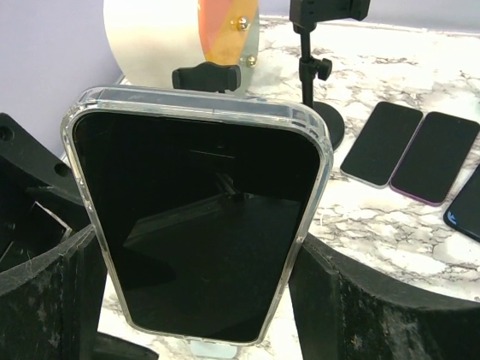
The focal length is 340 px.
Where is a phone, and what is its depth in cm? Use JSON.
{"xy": [219, 351], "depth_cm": 44.3}
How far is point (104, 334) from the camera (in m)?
0.147
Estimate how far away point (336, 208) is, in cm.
48.9
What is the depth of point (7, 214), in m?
0.177
